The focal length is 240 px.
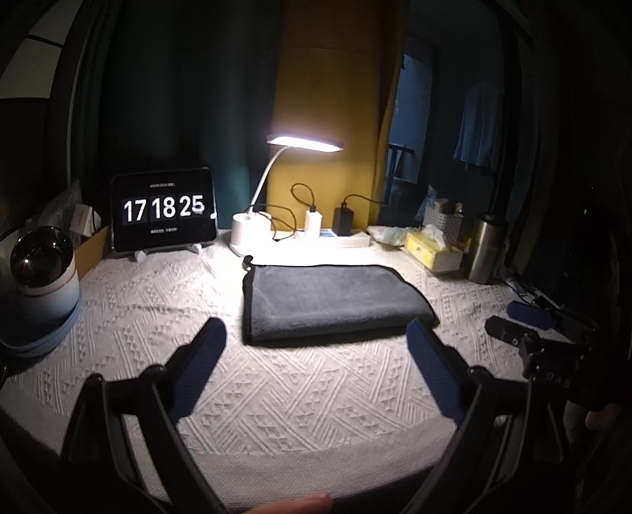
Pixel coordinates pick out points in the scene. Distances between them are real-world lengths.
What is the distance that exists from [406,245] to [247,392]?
0.508 metres

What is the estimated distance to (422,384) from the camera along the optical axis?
0.252 metres

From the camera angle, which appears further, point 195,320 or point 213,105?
point 213,105

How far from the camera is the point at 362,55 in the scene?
428mm

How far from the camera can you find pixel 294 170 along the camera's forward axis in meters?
0.575

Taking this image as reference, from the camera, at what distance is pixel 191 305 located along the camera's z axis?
332mm

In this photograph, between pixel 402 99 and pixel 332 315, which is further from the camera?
pixel 402 99

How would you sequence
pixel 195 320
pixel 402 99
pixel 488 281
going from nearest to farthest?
pixel 195 320
pixel 488 281
pixel 402 99

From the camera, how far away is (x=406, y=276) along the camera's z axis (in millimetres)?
511

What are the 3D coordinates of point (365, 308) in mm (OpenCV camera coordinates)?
(77, 79, 355)

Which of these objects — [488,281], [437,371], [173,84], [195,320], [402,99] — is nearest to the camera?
[437,371]

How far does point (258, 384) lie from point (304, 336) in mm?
101

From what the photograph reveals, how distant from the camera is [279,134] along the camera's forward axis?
0.336 m

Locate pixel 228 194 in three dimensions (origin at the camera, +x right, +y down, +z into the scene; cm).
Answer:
(-21.4, -15.2, 56.5)

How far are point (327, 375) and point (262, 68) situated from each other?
63.0 cm

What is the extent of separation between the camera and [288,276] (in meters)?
0.440

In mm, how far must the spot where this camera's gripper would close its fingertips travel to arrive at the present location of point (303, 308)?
234

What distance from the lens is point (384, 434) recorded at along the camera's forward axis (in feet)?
0.622

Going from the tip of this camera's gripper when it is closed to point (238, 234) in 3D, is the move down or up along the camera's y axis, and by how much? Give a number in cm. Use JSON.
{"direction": "up", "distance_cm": 8.2}

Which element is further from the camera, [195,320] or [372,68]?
[372,68]

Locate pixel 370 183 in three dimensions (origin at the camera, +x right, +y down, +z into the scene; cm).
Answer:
(14.8, -19.1, 61.3)

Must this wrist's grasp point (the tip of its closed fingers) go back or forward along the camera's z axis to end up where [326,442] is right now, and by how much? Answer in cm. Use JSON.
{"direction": "forward", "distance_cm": 5.2}

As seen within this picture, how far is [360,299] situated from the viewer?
0.399m

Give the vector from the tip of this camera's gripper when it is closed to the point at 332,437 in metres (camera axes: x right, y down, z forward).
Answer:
(0.018, 0.142, 0.057)

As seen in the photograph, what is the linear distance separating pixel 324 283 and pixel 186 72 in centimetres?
58.4

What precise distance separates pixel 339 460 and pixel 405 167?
8.830ft

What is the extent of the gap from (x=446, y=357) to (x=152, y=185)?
587 mm
